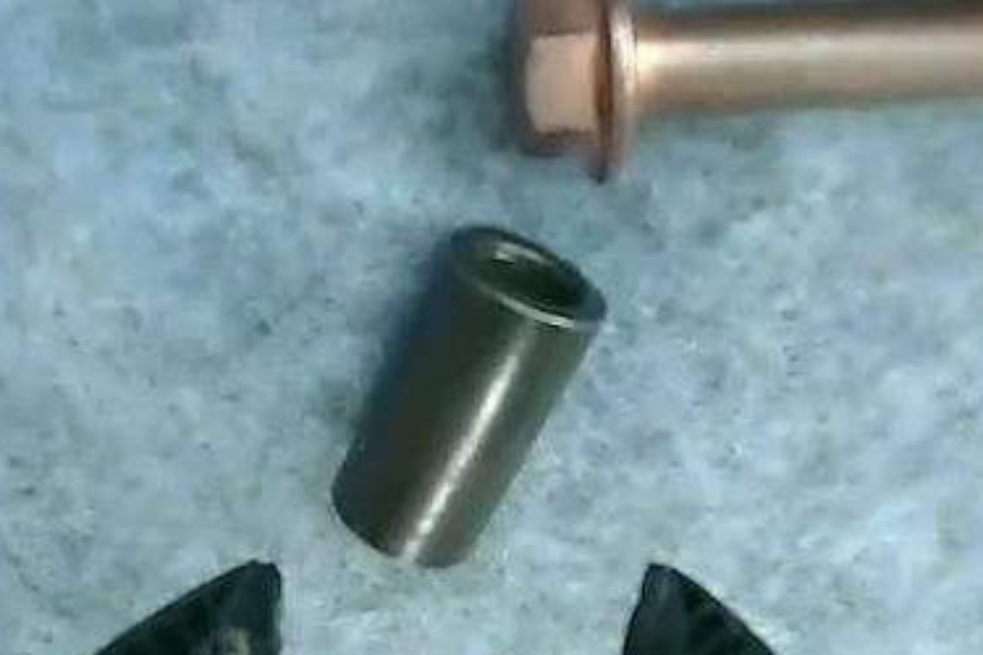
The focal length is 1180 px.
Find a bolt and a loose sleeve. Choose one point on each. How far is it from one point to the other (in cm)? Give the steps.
Bolt: pixel (819, 48), depth: about 10.6 cm
Loose sleeve: pixel (470, 396), depth: about 12.6 cm
Offset in the image plane: about 4.3 cm
Depth offset = 12.6 - 10.6 = 2.0 cm
Straight-line distance = sqrt(offset in the image plane^2 + depth offset^2) = sqrt(4.3^2 + 2.0^2) = 4.7 cm
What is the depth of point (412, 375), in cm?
13.0
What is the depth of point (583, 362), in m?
0.14
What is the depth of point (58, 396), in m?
0.14
